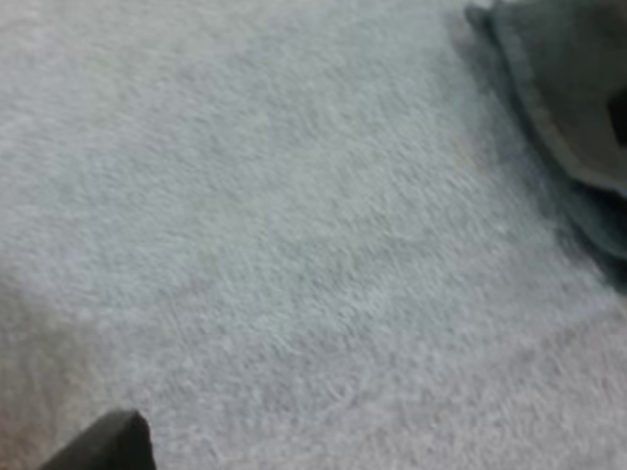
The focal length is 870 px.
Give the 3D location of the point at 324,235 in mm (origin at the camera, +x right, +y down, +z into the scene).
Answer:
(4, 0, 336)

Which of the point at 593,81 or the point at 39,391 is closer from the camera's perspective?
the point at 39,391

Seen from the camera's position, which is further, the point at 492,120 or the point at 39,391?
the point at 492,120

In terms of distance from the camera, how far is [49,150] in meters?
0.310

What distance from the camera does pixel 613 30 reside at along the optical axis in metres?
0.395

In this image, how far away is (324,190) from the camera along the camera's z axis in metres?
0.342

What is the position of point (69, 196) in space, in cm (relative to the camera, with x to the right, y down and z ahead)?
(-8.3, -1.3, 30.7)

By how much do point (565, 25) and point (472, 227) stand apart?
0.354 ft

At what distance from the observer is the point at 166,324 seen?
0.999ft

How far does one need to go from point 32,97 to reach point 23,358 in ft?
0.300

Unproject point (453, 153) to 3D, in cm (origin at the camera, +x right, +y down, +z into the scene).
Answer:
(5.9, -3.5, 36.8)

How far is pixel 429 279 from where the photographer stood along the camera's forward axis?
0.345 m

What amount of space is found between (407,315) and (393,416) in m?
0.039

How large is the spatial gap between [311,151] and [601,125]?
0.129 meters

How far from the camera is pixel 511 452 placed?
334mm

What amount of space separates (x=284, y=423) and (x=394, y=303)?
0.210ft

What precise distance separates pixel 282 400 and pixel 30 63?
0.147m

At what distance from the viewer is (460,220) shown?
359 mm

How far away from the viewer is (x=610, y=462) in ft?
1.142

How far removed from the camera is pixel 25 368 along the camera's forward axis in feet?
0.935
